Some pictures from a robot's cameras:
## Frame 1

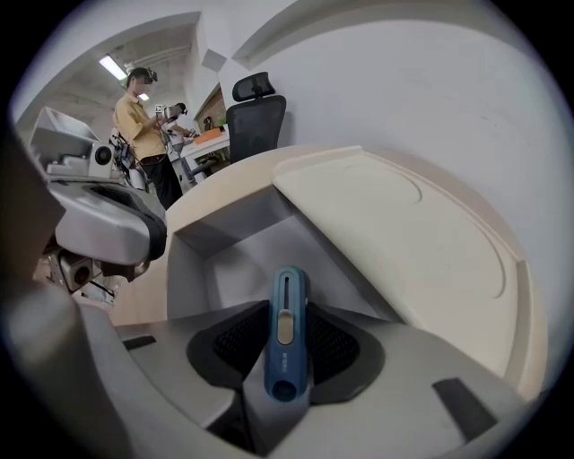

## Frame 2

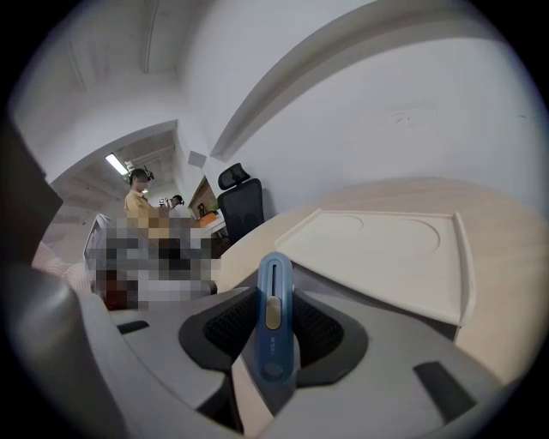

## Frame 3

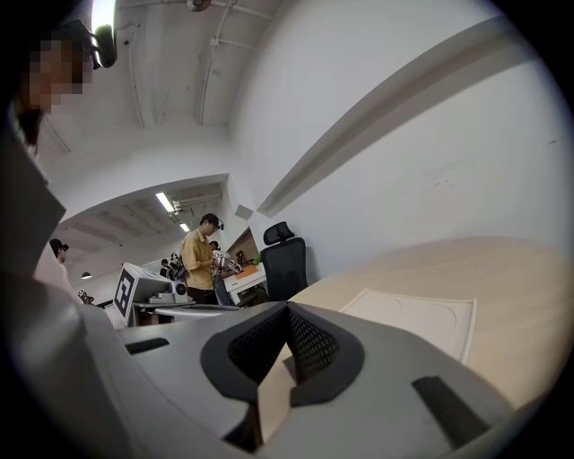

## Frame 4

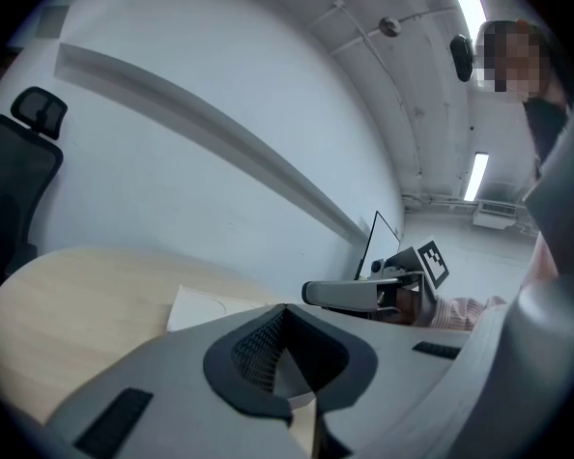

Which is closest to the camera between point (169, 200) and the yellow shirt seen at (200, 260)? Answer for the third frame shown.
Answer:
the yellow shirt seen at (200, 260)
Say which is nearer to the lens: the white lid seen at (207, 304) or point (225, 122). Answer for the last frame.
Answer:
the white lid seen at (207, 304)
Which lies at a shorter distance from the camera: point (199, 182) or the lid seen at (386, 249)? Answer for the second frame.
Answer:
the lid seen at (386, 249)
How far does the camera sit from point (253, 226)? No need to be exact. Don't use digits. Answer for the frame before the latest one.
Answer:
one hundred seventy-nine centimetres
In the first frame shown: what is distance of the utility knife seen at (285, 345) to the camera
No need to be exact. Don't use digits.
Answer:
nine centimetres
